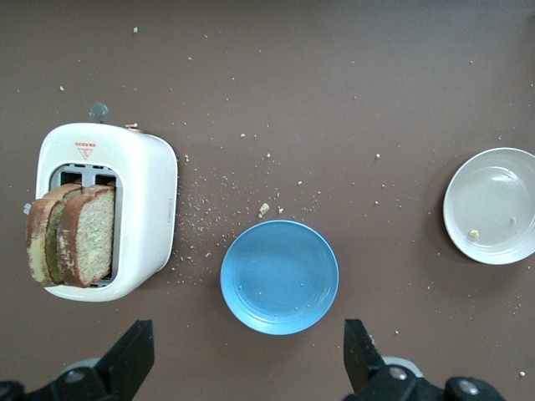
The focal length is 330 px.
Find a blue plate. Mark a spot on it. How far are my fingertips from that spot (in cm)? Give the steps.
Where the fingertips would meet: pixel (250, 326), depth ≈ 16.4 cm
Blue plate: pixel (279, 269), depth ≈ 55.9 cm
Ahead = object depth - fingertip depth = 55.9 - 16.4 = 39.5 cm
Right of the fingertips ≈ 2.6 cm
Down from the fingertips ≈ 5.1 cm
Distance = sqrt(ahead^2 + right^2 + down^2) = sqrt(39.5^2 + 2.6^2 + 5.1^2) = 39.9 cm
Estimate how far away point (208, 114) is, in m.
0.537
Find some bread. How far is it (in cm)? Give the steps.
Pixel: (47, 209)
Opposite edges: (38, 281), (58, 187)
Span in the image = sqrt((58 - 38)^2 + (281 - 187)^2) = 96 px
Actual span ≈ 10.3 cm
Distance = focal length * actual span / span in the image = 330 * 10.3 / 96 = 35.4 cm
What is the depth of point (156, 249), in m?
0.465
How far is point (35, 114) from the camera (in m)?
0.531
